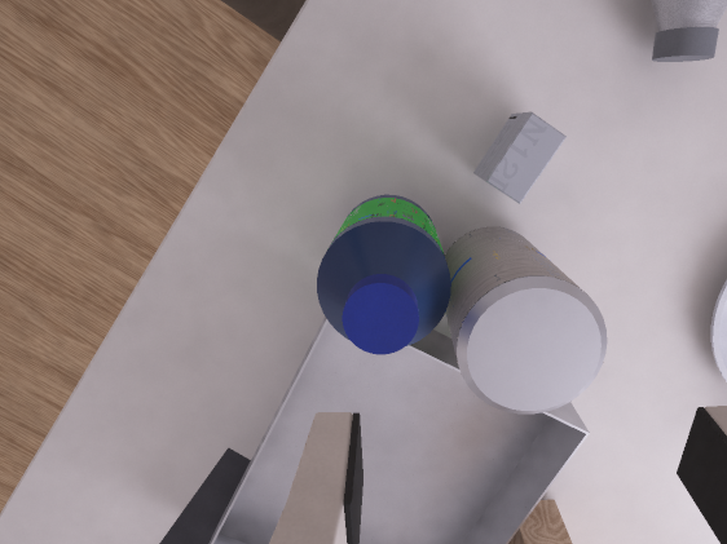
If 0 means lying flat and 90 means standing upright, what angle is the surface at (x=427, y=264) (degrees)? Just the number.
56

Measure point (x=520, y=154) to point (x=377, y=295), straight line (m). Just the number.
0.121

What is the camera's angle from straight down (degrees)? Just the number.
16

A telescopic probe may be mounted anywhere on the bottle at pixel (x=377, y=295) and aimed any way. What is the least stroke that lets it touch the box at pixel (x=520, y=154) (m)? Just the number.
0.037

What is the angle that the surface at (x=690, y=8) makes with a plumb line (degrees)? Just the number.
57

